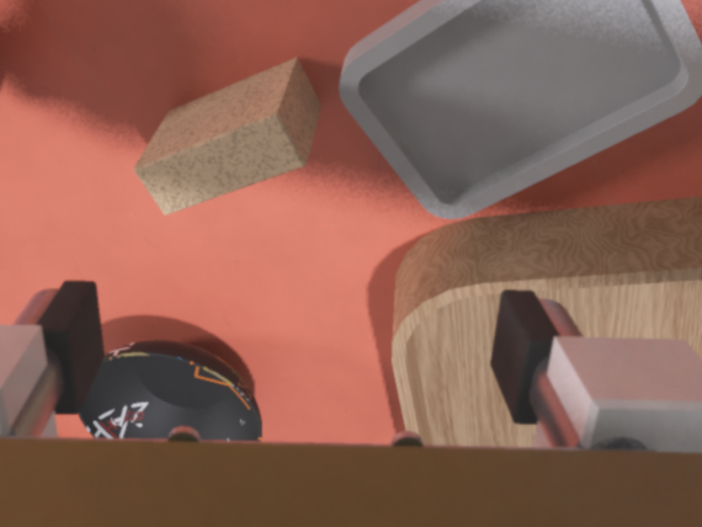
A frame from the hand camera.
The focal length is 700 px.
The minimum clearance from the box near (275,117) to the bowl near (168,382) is 101 mm.
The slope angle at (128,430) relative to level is 54°.
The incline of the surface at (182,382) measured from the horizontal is 0°.
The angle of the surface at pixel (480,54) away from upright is 90°.
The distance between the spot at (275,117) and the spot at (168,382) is 224 mm.
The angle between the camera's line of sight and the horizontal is 50°.
